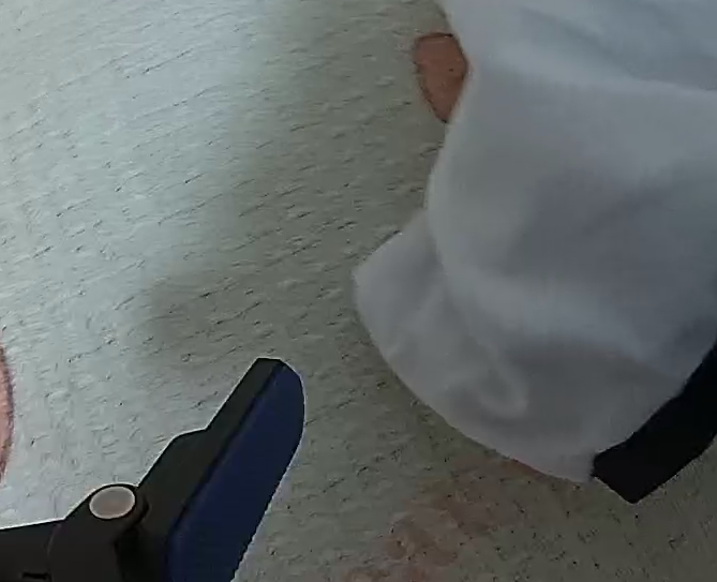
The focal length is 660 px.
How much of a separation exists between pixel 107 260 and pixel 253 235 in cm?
4.7

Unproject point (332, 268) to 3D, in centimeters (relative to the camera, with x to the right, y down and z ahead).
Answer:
(-0.7, -0.6, 19.1)

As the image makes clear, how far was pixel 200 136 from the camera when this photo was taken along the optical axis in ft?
0.65

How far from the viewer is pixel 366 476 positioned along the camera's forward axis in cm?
18.0

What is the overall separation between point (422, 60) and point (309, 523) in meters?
0.14

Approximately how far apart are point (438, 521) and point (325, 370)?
5.2 centimetres

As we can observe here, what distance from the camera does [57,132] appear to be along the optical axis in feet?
0.66

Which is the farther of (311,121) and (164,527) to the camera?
(311,121)

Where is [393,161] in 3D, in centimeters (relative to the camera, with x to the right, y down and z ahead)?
(1.0, -3.9, 19.6)

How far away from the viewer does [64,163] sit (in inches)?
7.88

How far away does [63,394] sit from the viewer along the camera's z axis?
18.6 centimetres

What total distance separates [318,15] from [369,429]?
13.1 cm

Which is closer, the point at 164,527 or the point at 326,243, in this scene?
the point at 164,527

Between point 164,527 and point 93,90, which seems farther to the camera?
point 93,90

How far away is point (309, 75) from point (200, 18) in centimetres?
4.5

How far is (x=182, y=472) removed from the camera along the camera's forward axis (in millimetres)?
95

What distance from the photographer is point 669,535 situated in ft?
0.56

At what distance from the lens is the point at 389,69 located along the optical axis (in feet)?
0.66

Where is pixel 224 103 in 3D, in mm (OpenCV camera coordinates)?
(-44, -57, 201)

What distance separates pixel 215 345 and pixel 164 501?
3.95 inches

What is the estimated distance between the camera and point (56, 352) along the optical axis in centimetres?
18.9
